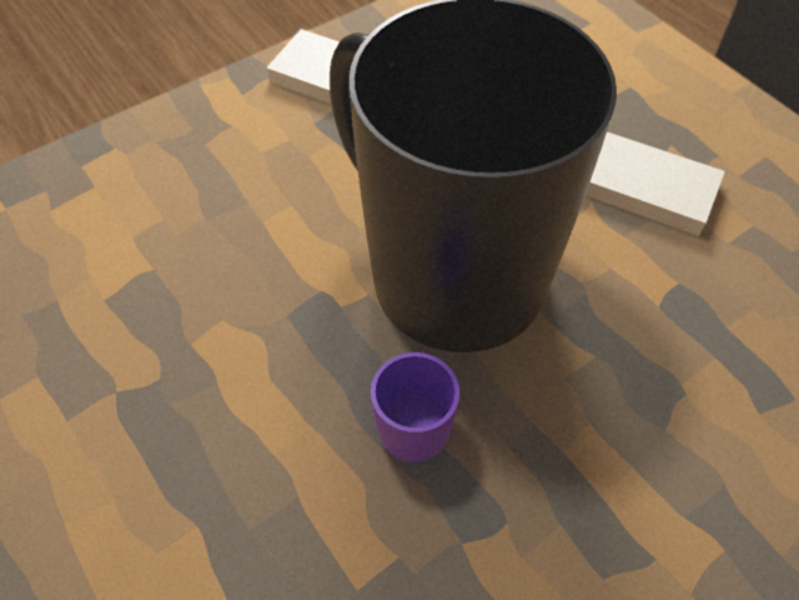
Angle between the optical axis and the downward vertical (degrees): 34
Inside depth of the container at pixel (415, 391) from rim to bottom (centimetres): 2.7
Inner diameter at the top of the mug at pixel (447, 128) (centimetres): 8.2
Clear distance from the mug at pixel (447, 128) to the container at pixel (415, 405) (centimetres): 1.9
